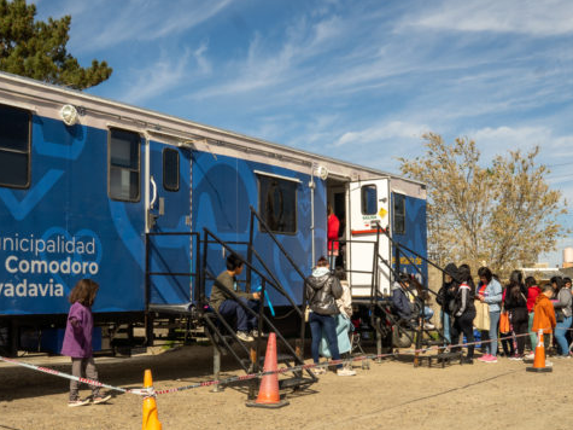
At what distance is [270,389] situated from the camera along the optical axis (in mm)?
8030

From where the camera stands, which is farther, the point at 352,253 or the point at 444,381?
the point at 352,253

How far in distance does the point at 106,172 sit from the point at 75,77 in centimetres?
1199

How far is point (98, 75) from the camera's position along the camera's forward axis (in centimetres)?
2029

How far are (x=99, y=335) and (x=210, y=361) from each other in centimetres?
436

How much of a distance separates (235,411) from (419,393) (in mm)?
2503

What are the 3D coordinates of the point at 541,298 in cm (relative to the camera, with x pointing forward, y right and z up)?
(1279, 438, -145)

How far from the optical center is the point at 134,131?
361 inches

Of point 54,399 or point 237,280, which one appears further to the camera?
point 237,280

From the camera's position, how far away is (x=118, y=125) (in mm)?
8996

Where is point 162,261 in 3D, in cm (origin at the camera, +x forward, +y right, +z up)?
(934, -161, -60)

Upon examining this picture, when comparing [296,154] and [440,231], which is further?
[440,231]

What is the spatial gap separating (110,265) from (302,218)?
13.5ft

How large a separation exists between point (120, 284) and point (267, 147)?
366 cm

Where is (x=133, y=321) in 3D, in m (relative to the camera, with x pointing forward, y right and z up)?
(9.23, -1.97, -1.37)

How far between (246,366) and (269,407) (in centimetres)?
92

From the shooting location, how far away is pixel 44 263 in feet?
26.0

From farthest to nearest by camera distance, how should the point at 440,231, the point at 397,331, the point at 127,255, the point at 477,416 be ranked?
1. the point at 440,231
2. the point at 397,331
3. the point at 127,255
4. the point at 477,416

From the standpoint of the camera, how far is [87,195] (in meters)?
8.49

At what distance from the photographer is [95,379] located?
829 cm

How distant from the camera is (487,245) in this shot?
1117 inches

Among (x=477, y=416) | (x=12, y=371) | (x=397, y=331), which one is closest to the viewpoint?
(x=477, y=416)

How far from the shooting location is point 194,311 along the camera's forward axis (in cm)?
890
